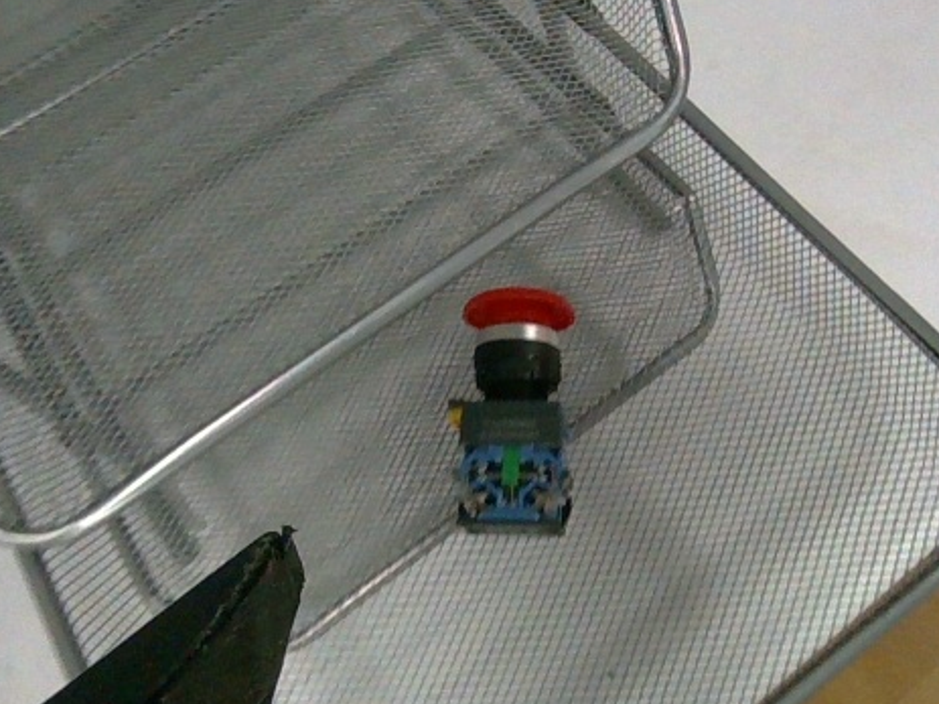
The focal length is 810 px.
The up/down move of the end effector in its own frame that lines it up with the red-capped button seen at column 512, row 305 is 5 centimeters down.
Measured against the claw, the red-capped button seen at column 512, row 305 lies left.
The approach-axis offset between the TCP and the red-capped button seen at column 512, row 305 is 18 centimeters.
